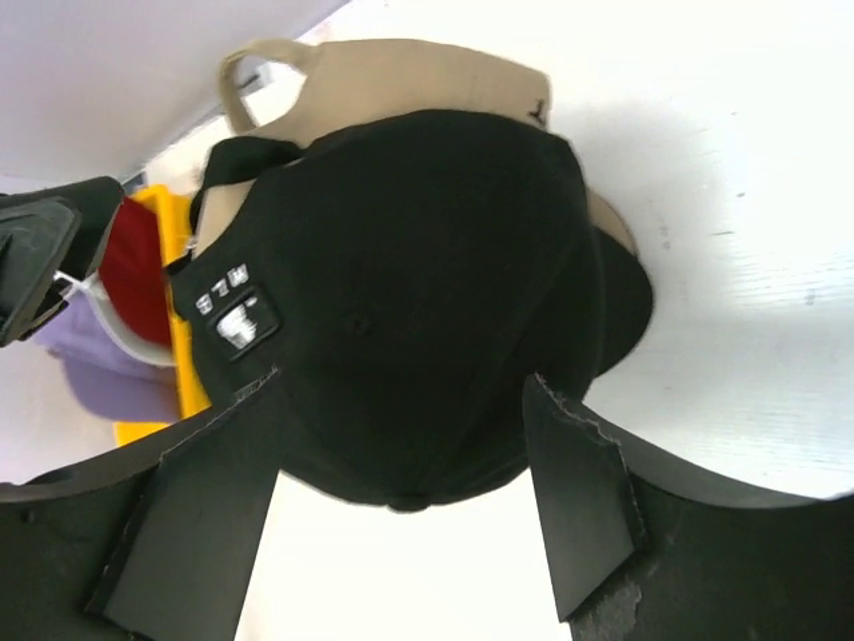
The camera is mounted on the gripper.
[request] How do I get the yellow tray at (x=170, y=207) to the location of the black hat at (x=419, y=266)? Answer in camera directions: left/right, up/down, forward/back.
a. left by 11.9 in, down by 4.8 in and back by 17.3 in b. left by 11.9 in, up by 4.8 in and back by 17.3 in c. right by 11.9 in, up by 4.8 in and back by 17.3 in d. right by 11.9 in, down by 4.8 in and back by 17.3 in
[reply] d.
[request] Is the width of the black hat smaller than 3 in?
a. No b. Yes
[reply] a.
